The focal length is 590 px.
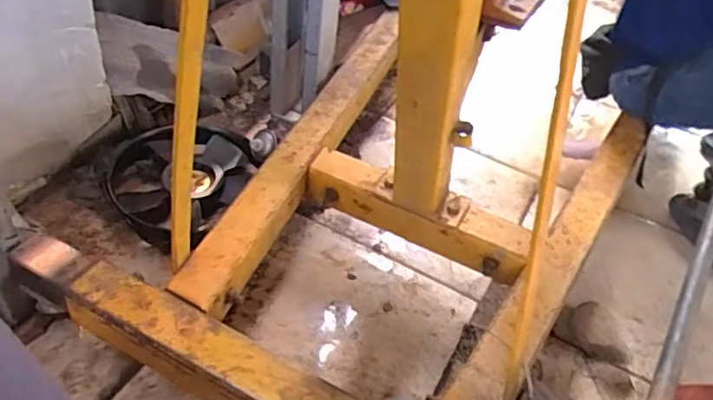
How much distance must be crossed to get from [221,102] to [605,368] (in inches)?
35.62

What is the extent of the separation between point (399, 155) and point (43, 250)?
50.7 centimetres

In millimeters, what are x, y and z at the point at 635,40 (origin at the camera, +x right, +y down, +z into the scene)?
(526, -302, 1129)

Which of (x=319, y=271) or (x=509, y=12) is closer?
(x=509, y=12)

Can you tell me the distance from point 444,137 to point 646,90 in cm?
54.4

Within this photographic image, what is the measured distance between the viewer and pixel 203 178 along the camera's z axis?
1.085 m

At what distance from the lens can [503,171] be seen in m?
1.302

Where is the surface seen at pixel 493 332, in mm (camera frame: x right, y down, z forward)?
(186, 180, 811)

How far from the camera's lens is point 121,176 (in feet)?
3.566

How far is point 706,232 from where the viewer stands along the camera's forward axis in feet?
2.361

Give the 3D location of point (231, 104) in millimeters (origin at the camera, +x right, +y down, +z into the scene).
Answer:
(-277, -211, 1306)

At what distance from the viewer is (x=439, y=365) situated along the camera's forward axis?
945 mm

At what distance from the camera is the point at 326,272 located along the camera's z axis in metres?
1.036

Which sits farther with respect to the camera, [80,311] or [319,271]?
[319,271]

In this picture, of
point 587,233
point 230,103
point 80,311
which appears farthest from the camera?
point 230,103

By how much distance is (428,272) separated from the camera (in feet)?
3.545

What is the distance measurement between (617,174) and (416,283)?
0.407 metres

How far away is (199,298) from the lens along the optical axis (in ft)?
2.571

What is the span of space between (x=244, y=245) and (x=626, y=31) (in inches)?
32.75

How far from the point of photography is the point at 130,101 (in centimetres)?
112.2

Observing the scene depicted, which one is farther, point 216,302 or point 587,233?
point 587,233

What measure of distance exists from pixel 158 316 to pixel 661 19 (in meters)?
0.980

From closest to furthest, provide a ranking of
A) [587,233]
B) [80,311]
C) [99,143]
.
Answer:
1. [80,311]
2. [587,233]
3. [99,143]
